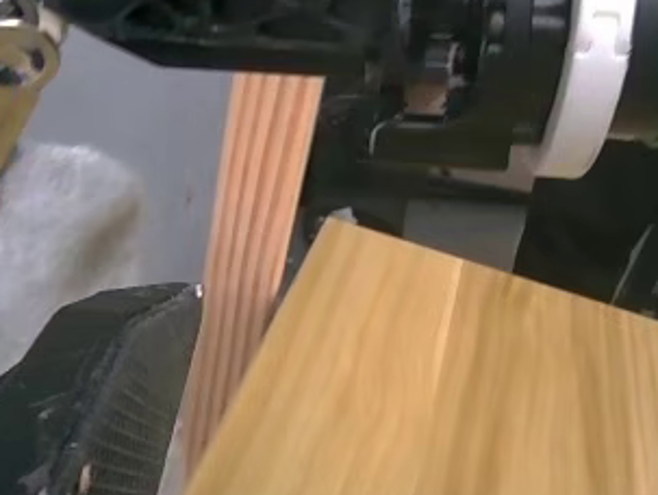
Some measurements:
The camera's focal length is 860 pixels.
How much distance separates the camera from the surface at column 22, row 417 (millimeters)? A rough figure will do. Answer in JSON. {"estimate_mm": 70}
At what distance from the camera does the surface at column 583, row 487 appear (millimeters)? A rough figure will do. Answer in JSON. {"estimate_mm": 416}
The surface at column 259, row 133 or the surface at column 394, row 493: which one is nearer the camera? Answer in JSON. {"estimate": "surface at column 394, row 493"}
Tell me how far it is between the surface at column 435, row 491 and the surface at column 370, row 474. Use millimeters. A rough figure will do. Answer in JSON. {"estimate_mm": 32}
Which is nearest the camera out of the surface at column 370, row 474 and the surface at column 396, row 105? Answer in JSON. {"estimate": "surface at column 396, row 105"}
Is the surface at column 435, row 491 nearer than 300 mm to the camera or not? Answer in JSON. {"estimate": false}
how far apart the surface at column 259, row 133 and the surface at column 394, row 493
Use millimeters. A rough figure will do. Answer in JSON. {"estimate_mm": 217}
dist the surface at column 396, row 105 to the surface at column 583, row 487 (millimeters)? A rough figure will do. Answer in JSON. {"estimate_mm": 321}
